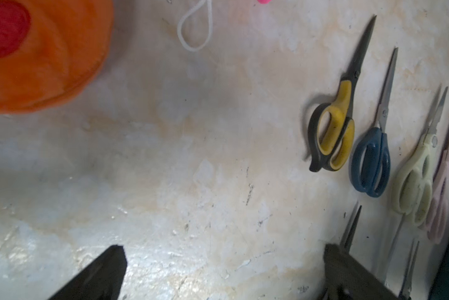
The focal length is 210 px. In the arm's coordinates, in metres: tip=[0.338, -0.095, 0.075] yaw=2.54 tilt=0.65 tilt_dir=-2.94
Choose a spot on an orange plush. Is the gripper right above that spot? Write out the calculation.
Orange plush: pixel (19, 28)
Spot straight below the gripper: (187, 210)
Offset right in the image: about -0.073 m
Offset up in the image: about 0.085 m
Image right, in the arm's axes = (cos(yaw), sin(yaw)) = (cos(2.54), sin(2.54)) = (-0.824, 0.566)
Image up, in the arm's axes = (-sin(yaw), cos(yaw)) = (-0.566, -0.824)
Move = offset right * image right + offset up * image up = -0.073 * (-0.824, 0.566) + 0.085 * (-0.566, -0.824) = (0.012, -0.111) m
Goal = tip + move = (0.338, -0.095) + (0.012, -0.111) = (0.350, -0.206) m
Distance to move = sqrt(0.012^2 + (-0.111)^2) = 0.112 m
Lined up (within 0.02 m)? 0.112 >= 0.02, so no
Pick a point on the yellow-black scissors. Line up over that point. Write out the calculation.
Yellow-black scissors: pixel (335, 129)
Spot straight below the gripper: (187, 210)
Offset right in the image: about 0.140 m
Offset up in the image: about 0.055 m
Image right, in the arm's axes = (cos(yaw), sin(yaw)) = (cos(2.54), sin(2.54)) = (-0.824, 0.566)
Image up, in the arm's axes = (-sin(yaw), cos(yaw)) = (-0.566, -0.824)
Move = offset right * image right + offset up * image up = 0.140 * (-0.824, 0.566) + 0.055 * (-0.566, -0.824) = (-0.146, 0.034) m
Goal = tip + move = (0.338, -0.095) + (-0.146, 0.034) = (0.192, -0.061) m
Distance to move = sqrt((-0.146)^2 + 0.034^2) = 0.150 m
Lined up before the move (within 0.02 m)? 0.150 >= 0.02, so no
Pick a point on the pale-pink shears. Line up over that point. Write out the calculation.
Pale-pink shears: pixel (439, 207)
Spot straight below the gripper: (187, 210)
Offset right in the image: about 0.389 m
Offset up in the image: about -0.054 m
Image right, in the arm's axes = (cos(yaw), sin(yaw)) = (cos(2.54), sin(2.54)) = (-0.824, 0.566)
Image up, in the arm's axes = (-sin(yaw), cos(yaw)) = (-0.566, -0.824)
Move = offset right * image right + offset up * image up = 0.389 * (-0.824, 0.566) + (-0.054) * (-0.566, -0.824) = (-0.290, 0.265) m
Goal = tip + move = (0.338, -0.095) + (-0.290, 0.265) = (0.048, 0.170) m
Distance to move = sqrt((-0.290)^2 + 0.265^2) = 0.393 m
Lined up before the move (within 0.02 m)? 0.393 >= 0.02, so no
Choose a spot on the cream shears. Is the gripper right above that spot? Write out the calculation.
Cream shears: pixel (413, 185)
Spot straight below the gripper: (187, 210)
Offset right in the image: about 0.298 m
Offset up in the image: about -0.011 m (as if seen from straight overhead; perspective puts the point's pixel above the landing spot)
Image right, in the arm's axes = (cos(yaw), sin(yaw)) = (cos(2.54), sin(2.54)) = (-0.824, 0.566)
Image up, in the arm's axes = (-sin(yaw), cos(yaw)) = (-0.566, -0.824)
Move = offset right * image right + offset up * image up = 0.298 * (-0.824, 0.566) + (-0.011) * (-0.566, -0.824) = (-0.239, 0.178) m
Goal = tip + move = (0.338, -0.095) + (-0.239, 0.178) = (0.099, 0.083) m
Distance to move = sqrt((-0.239)^2 + 0.178^2) = 0.298 m
Lined up (within 0.02 m)? 0.298 >= 0.02, so no
